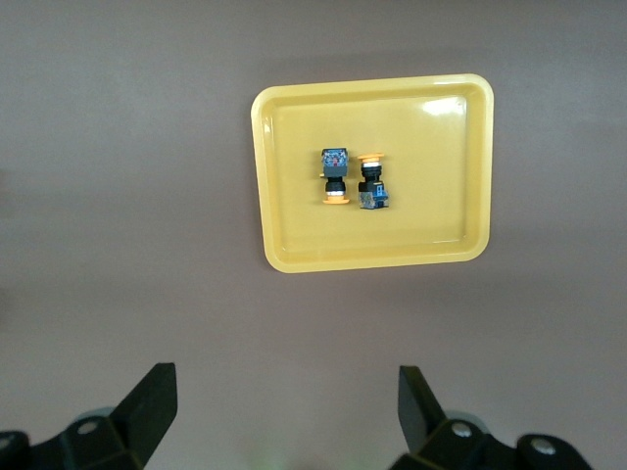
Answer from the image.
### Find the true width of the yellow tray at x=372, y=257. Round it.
Around 33 cm across.

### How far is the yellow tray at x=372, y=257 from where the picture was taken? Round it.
57 cm from the camera.

